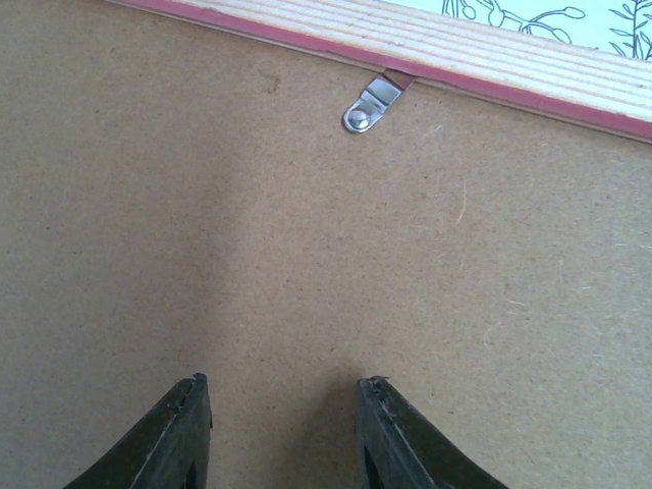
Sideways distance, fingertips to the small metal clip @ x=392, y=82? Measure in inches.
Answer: Right: 1.1 inches
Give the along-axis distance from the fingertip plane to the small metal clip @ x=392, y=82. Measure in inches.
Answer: 2.0 inches
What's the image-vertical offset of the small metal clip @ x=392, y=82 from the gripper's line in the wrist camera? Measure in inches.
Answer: Up: 2.4 inches
